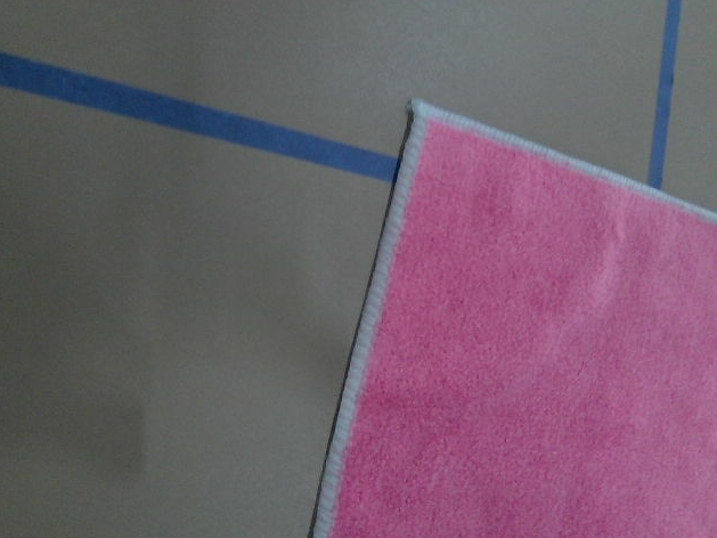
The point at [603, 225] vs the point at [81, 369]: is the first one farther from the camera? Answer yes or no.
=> Yes
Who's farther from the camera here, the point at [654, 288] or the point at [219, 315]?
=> The point at [654, 288]
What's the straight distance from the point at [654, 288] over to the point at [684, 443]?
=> Roughly 84 mm
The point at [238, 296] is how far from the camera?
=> Roughly 183 mm
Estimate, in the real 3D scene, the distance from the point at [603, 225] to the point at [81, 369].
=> Roughly 217 mm
